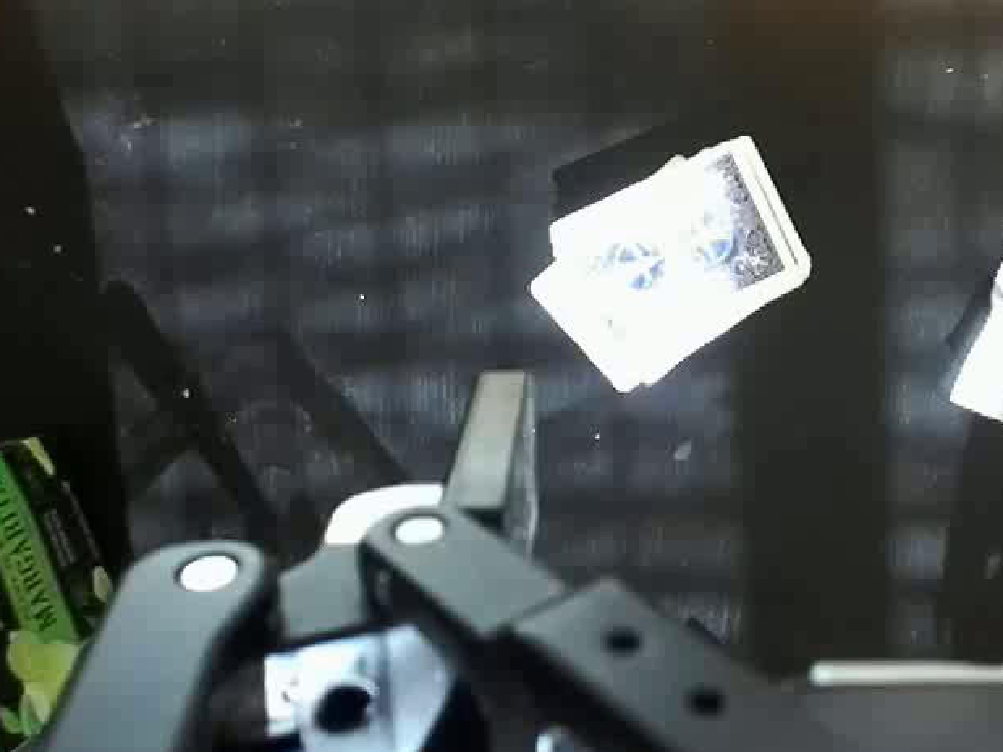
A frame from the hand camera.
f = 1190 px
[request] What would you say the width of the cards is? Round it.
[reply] 3 inches
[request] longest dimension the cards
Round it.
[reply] 4 inches
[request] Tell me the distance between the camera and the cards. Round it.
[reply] 20 inches
